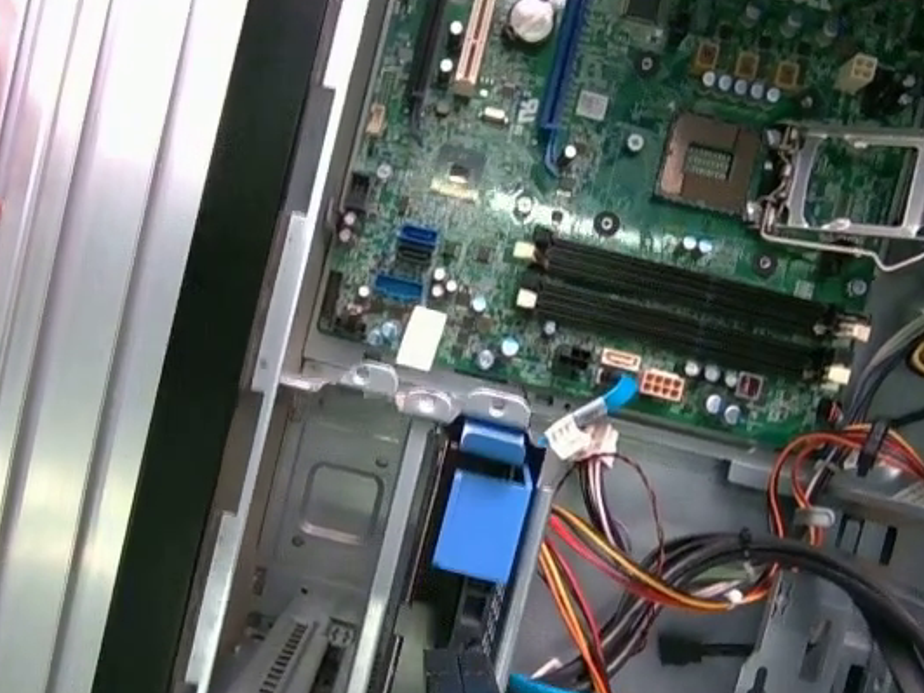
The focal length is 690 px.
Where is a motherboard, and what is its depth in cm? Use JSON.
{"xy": [569, 166], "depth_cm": 31.4}
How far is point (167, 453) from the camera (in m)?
0.17
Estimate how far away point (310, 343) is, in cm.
32.6
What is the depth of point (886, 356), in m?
0.30
